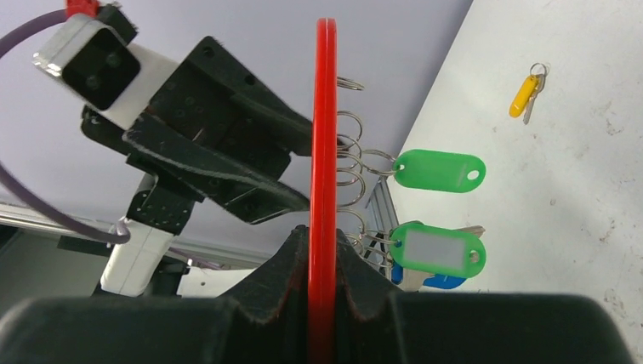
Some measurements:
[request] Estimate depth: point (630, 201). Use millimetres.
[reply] approx. 264 millimetres
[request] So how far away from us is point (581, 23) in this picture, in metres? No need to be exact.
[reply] approx. 0.35 metres
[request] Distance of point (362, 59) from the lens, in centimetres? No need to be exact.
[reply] approx. 64 centimetres
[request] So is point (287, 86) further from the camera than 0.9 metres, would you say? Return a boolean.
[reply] false
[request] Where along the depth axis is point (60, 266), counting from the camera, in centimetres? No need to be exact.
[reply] approx. 284 centimetres
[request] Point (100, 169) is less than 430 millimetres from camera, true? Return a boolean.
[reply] false
